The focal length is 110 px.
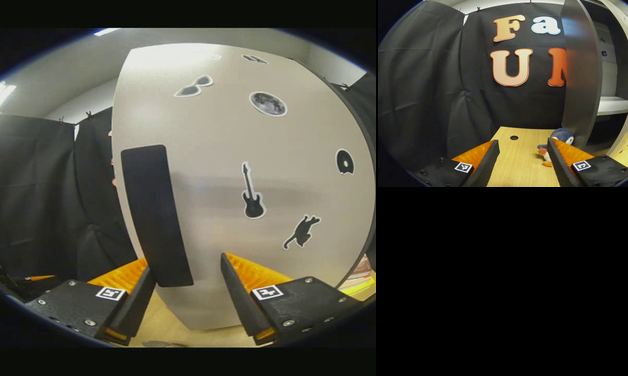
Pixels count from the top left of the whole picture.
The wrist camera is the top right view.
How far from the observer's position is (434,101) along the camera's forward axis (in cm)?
61.8

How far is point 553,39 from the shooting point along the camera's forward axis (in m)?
0.610

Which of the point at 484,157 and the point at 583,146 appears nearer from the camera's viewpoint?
the point at 484,157

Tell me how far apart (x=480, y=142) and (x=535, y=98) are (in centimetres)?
72.5

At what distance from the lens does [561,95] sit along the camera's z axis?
65.0 cm

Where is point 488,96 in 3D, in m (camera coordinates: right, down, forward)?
(-0.123, 0.031, 0.874)

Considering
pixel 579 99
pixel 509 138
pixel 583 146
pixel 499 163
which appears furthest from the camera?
pixel 509 138

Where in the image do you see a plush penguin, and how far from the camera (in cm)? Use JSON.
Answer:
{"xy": [556, 135], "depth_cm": 33.4}

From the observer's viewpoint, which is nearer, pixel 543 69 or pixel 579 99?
pixel 579 99

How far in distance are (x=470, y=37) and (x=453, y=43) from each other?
6.88 inches

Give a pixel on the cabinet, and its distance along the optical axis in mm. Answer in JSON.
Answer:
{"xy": [583, 83], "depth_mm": 288}

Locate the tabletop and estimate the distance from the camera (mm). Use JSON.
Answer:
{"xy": [519, 170], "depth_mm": 340}

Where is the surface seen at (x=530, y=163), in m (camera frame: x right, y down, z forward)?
(0.116, 0.391, 0.385)

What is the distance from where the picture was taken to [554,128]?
2.364 feet

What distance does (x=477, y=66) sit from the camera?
84.4 cm

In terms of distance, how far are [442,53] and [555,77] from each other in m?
0.874

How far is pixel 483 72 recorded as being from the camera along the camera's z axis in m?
0.852

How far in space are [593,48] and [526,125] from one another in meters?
0.766

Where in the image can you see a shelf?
(612, 105)

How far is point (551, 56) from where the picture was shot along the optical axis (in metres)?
0.628

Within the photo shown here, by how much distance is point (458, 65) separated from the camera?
0.810m
